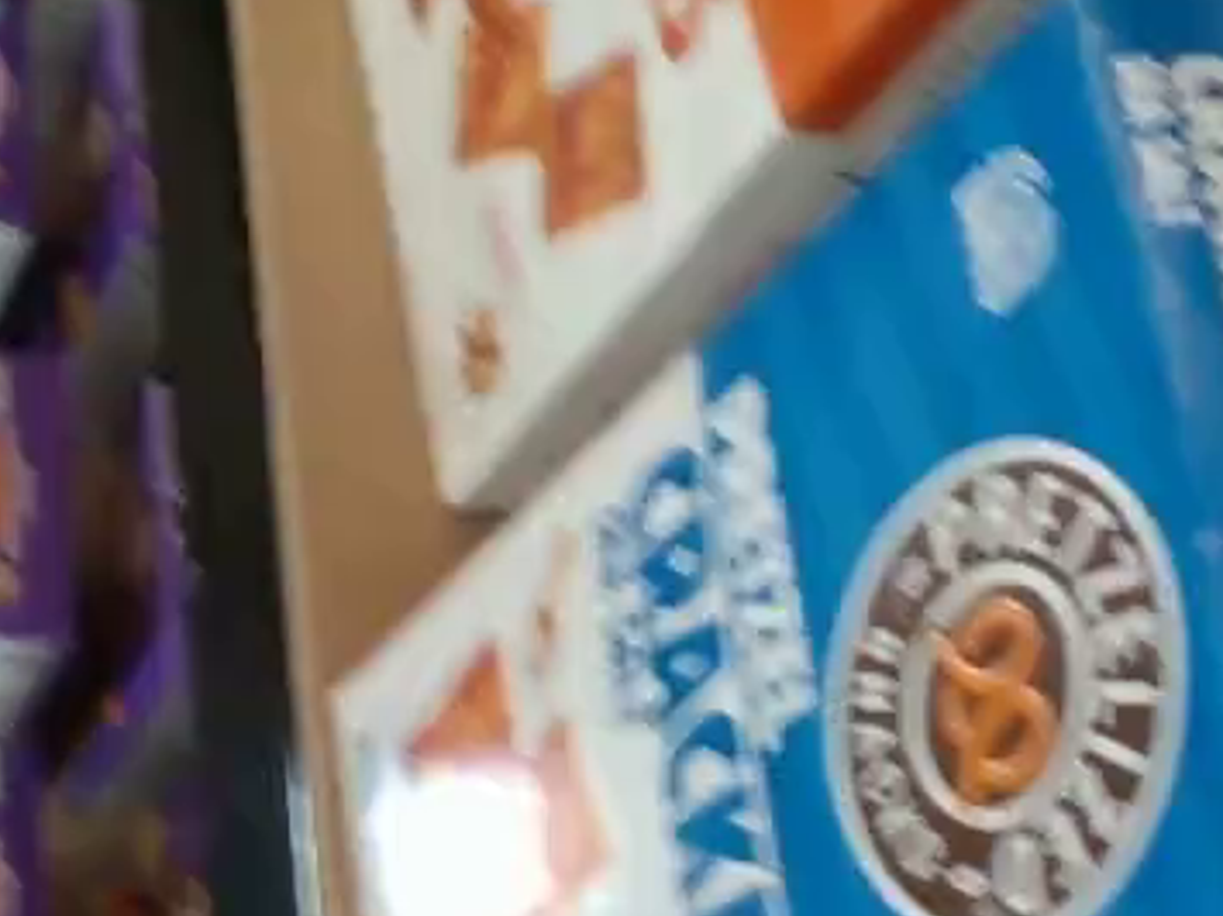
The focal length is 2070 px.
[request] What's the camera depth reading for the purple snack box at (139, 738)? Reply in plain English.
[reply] Depth: 973 millimeters.
